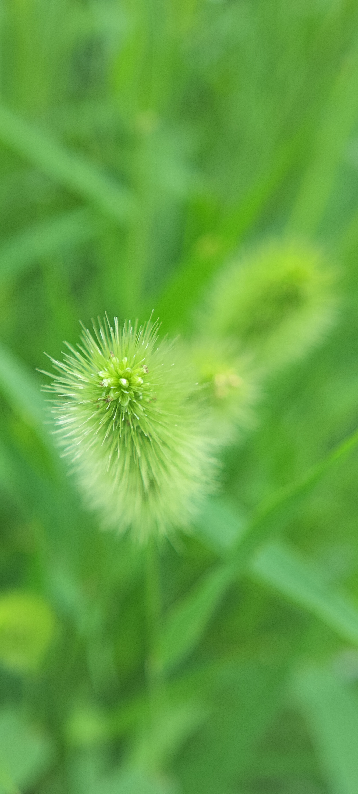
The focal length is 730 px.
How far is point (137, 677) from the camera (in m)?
0.130
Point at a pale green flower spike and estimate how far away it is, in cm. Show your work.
Position in the image: (134, 429)
Edges: (100, 323), (167, 533)
Apparent size = √((167 - 100)² + (533 - 323)²) = 220 px
Actual size ≈ 2.1 cm
Depth = focal length · actual size / apparent size = 730 · 2.1 / 220 = 7.0 cm
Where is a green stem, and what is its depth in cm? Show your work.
Position in the image: (153, 646)
Edges: (153, 538), (153, 768)
Apparent size = 768 - 538 = 230 px
Actual size ≈ 3.4 cm
Depth = focal length · actual size / apparent size = 730 · 3.4 / 230 = 10.8 cm
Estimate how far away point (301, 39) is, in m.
0.129
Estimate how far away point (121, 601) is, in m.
0.125
